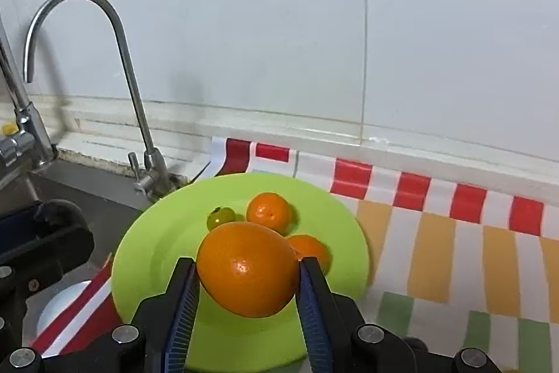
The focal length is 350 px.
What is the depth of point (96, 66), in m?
0.49
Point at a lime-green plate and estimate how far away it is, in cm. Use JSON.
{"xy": [227, 343], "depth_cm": 23.1}
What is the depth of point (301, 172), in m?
0.40
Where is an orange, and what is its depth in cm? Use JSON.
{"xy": [246, 265], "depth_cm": 10.3}
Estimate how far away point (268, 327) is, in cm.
24.3
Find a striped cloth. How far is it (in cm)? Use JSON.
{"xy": [453, 292], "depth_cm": 24.9}
